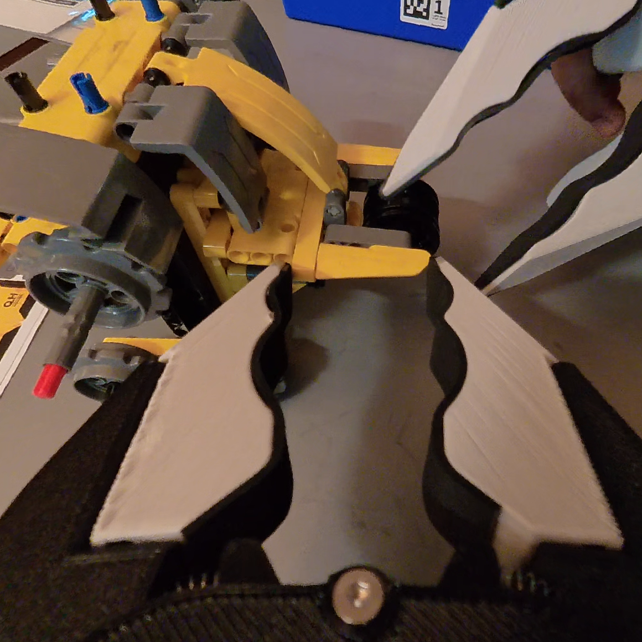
Tell me the distance between the camera and the grey table @ (352, 82). In inches, please.
Answer: 13.6
Estimate the real-world distance between the small black wheel @ (404, 211) and the grey wheel hub @ (95, 277). In inches, please.
Answer: 4.0
Out of the grey wheel hub @ (95, 277) and the small black wheel @ (404, 211), which is closer in?
Answer: grey wheel hub
Is the surface at (167, 524) or is the surface at (470, 56) the farther one from the camera?
Answer: surface at (470, 56)
How far back from the lens is the surface at (325, 143) in inches?
Answer: 5.9
Distance between the grey table @ (352, 82) and the surface at (198, 431) please
In inches, please.
Answer: 13.3
Q: distance between the surface at (167, 524) and the surface at (325, 143) in inches?
Answer: 4.9
